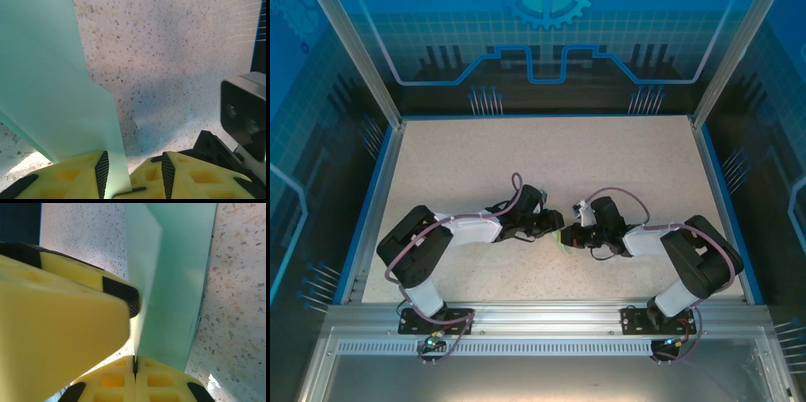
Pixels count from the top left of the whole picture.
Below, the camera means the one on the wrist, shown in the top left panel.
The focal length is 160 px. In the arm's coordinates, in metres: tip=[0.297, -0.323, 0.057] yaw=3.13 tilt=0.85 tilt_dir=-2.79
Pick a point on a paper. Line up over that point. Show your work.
Paper: pixel (50, 95)
Going straight down, the gripper lands at: (113, 147)
Offset right in the picture ≈ -0.028 m
Offset up in the picture ≈ 0.035 m
Picture right, in the arm's axes = (cos(yaw), sin(yaw)) = (cos(3.13), sin(3.13)) = (-1.000, 0.012)
Picture up, in the arm's axes = (-sin(yaw), cos(yaw)) = (-0.012, -1.000)
Move = offset right * picture right + offset up * picture up = -0.028 * (-1.000, 0.012) + 0.035 * (-0.012, -1.000) = (0.028, -0.035) m
Target = tip + move = (0.297, -0.323) + (0.028, -0.035) = (0.325, -0.358) m
Distance to move = sqrt(0.028^2 + (-0.035)^2) = 0.045 m
Lined up to begin with (within 0.02 m)? 0.045 >= 0.02, so no
